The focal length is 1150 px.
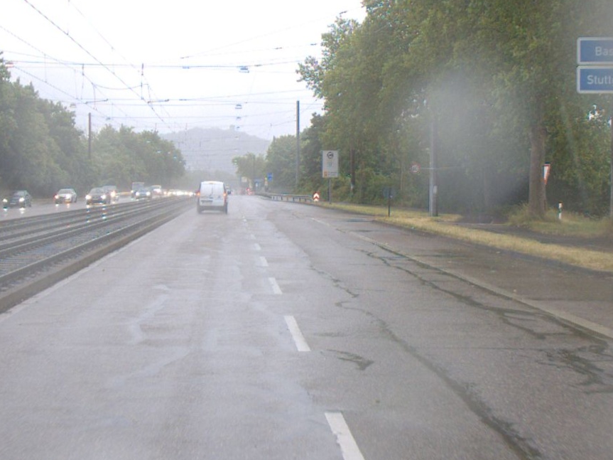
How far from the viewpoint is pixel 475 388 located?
9010 millimetres

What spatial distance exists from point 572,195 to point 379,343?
1444 cm

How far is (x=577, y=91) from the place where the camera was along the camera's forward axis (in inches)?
968

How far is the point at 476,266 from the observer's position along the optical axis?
22924mm

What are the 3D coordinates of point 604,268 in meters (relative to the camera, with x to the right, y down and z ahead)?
(5.65, 0.69, 21.81)

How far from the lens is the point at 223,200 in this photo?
64643 mm

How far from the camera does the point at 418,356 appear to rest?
35.3ft

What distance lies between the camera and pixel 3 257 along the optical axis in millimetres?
26345

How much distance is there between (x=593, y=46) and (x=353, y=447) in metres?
19.2

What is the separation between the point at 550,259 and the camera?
24868 mm

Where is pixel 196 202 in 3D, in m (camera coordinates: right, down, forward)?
(-6.21, -1.51, 64.68)

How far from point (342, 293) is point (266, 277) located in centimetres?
321

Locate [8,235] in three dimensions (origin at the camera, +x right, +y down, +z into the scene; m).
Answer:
(-10.43, 0.18, 40.17)

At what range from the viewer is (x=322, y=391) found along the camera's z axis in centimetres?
902

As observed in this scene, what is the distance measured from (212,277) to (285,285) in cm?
197

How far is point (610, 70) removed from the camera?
24.6 metres

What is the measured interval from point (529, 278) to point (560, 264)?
4.12 metres
